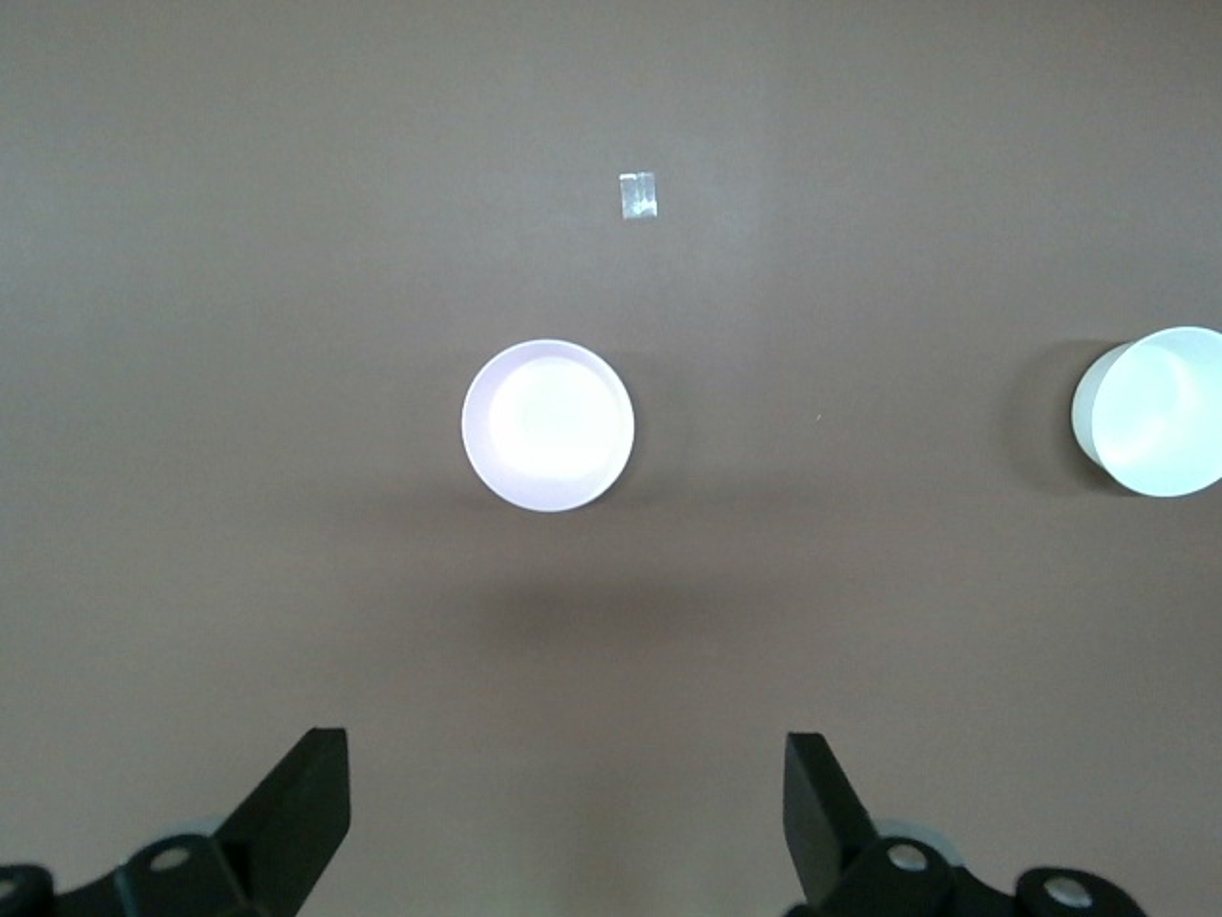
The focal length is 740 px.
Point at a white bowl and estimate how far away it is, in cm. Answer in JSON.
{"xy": [548, 428], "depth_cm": 55.7}
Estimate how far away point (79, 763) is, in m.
0.609
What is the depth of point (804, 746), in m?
0.140
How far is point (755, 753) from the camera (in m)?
0.615
